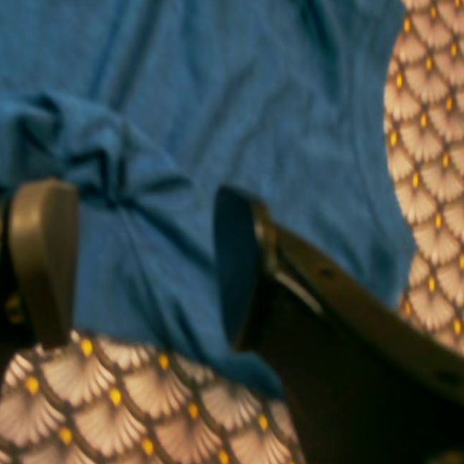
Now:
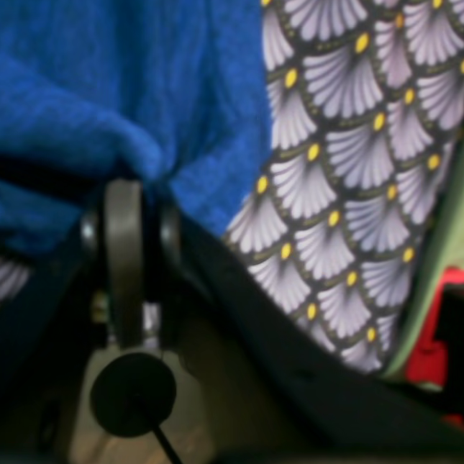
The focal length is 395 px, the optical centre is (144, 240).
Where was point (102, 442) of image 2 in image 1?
out of view
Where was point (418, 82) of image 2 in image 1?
hidden
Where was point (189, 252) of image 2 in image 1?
on the gripper
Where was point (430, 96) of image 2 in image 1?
out of view
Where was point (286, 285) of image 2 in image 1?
out of view
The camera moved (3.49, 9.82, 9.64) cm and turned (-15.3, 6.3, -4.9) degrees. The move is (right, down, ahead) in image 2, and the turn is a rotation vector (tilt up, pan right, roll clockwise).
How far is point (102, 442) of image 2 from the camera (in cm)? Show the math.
In image 1: out of view, so can't triangulate
Estimated depth ~ 90.9 cm
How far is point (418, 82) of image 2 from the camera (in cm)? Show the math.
In image 1: hidden, so can't triangulate
Estimated depth ~ 15.8 cm
